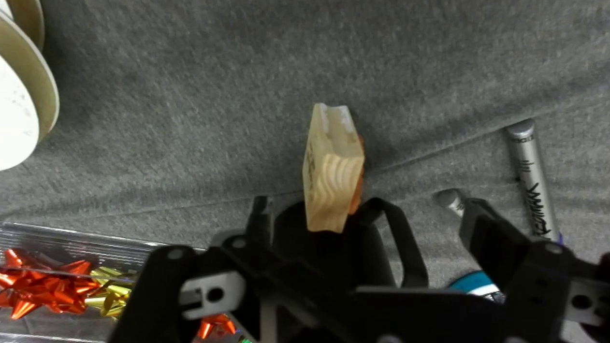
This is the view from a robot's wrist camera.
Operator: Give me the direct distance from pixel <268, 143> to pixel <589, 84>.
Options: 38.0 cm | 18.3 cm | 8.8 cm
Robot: 18.3 cm
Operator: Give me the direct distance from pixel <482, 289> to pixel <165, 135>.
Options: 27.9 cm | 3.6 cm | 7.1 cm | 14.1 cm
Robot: 27.9 cm
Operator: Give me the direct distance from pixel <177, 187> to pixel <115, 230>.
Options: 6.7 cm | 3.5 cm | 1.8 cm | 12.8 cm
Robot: 6.7 cm
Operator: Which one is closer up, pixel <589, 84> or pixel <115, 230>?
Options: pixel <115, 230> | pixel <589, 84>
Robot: pixel <589, 84>
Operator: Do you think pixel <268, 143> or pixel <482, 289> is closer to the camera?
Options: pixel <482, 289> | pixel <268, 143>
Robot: pixel <268, 143>
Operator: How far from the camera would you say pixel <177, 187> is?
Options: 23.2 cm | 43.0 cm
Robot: 23.2 cm
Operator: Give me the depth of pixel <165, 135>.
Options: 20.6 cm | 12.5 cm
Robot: 20.6 cm
